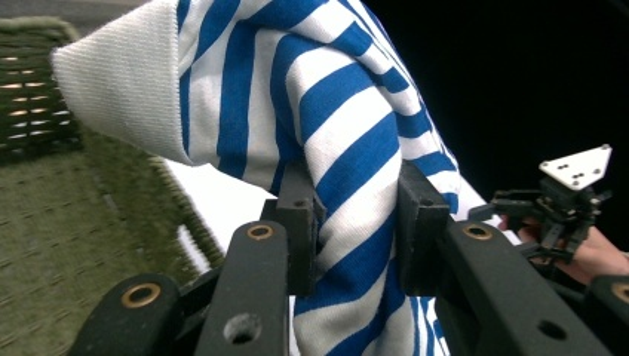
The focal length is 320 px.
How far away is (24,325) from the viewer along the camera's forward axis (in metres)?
0.206

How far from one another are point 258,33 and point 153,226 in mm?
186

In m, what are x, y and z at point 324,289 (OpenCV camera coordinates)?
(0.003, 0.030, 0.087)

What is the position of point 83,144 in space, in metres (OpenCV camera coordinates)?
(-0.202, -0.029, 0.279)

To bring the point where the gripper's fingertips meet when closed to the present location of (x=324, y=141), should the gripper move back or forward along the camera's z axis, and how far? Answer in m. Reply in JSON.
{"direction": "back", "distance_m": 0.026}

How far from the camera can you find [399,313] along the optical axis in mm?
90

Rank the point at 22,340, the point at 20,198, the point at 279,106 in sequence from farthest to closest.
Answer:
the point at 20,198 → the point at 22,340 → the point at 279,106

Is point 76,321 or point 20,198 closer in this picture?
point 76,321

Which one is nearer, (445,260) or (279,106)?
(445,260)

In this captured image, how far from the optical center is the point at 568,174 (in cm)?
37.8

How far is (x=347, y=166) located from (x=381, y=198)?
0.041ft

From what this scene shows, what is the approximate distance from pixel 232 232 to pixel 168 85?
0.252 m

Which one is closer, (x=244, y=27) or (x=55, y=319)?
(x=244, y=27)

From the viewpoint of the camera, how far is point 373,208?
0.085 metres

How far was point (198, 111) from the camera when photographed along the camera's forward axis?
9.4 centimetres

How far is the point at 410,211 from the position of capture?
7.9 centimetres

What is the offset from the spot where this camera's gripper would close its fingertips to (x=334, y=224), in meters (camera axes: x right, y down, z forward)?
(-0.005, 0.010, -0.027)

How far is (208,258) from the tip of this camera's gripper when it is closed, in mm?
106

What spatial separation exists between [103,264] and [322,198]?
0.237m

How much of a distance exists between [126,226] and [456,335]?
0.897 ft

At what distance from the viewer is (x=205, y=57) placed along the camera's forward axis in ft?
0.293

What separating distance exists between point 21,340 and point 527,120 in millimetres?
872

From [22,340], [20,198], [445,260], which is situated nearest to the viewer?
[445,260]

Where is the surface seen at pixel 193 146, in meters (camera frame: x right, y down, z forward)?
(-0.037, -0.010, 0.097)

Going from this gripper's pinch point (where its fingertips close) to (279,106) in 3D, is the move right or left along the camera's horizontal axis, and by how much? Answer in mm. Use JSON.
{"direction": "left", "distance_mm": 20}

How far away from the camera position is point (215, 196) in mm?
331

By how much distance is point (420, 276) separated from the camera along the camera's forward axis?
8.1 centimetres
